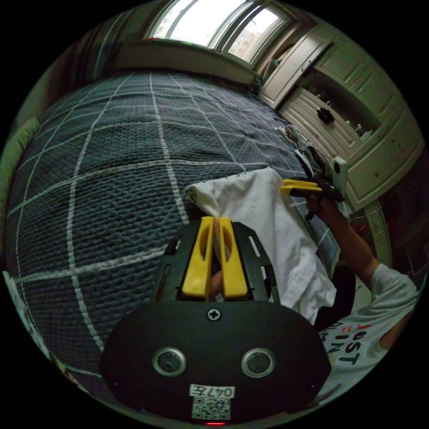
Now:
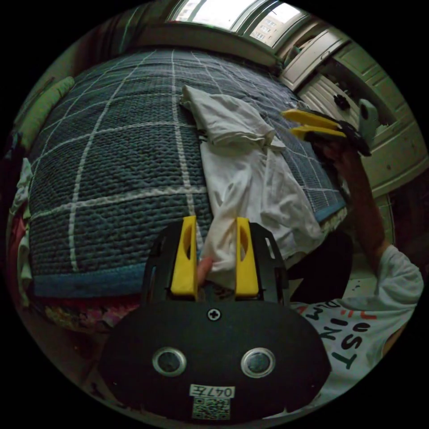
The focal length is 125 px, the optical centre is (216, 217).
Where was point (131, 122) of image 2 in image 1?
[124, 248]
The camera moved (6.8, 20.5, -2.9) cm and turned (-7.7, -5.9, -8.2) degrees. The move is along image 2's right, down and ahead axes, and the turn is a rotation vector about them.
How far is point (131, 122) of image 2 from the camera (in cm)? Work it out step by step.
In image 1: (124, 248)
Lens distortion: too large to triangulate
Depth ≈ 18.2 cm
